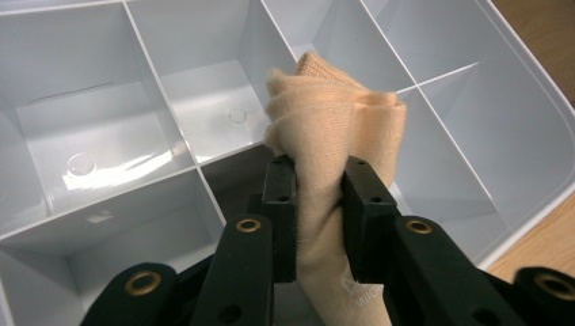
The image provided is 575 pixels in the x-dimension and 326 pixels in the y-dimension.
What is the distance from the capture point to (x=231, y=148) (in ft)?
0.555

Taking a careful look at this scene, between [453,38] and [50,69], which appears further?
[453,38]

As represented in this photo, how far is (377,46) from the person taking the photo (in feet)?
0.559

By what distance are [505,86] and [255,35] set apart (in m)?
0.147

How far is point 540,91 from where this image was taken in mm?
158

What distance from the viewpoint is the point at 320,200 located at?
0.289ft

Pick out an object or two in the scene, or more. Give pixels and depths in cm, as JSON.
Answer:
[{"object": "peach knitted cloth", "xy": [339, 122], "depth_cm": 8.9}, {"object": "pale blue divided organiser box", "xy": [522, 143], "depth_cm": 16.9}]

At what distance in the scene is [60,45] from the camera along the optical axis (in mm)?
125

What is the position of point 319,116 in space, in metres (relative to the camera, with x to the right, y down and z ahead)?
(0.009, -0.014, 0.087)

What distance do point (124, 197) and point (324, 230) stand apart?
0.227 feet

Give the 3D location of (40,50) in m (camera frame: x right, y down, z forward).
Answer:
(-0.105, -0.047, 0.123)

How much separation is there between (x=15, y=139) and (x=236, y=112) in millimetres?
105

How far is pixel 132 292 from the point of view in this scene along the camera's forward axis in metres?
0.052

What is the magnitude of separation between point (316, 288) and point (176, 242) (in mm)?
83

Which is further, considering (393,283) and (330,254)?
(330,254)

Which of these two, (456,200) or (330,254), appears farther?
(456,200)

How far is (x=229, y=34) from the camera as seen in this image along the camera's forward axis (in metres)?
0.165

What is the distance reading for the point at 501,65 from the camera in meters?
0.169
